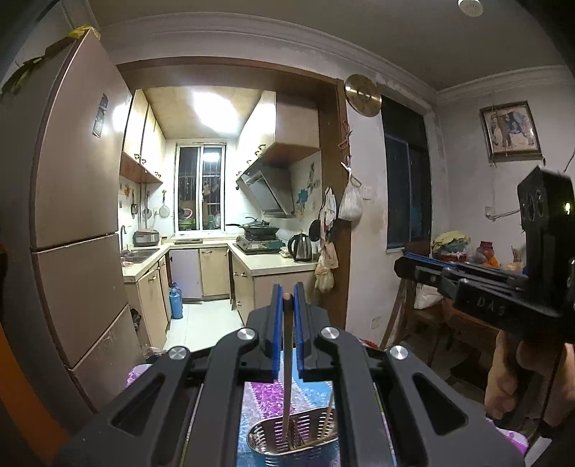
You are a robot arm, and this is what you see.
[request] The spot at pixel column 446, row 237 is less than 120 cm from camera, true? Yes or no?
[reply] No
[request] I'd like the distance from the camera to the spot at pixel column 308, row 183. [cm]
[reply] 184.7
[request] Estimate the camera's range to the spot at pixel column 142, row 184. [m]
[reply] 2.547
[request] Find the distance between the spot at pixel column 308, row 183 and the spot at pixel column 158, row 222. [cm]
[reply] 225.3
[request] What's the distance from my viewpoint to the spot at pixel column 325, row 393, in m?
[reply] 0.447
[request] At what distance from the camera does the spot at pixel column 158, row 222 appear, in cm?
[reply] 277.7
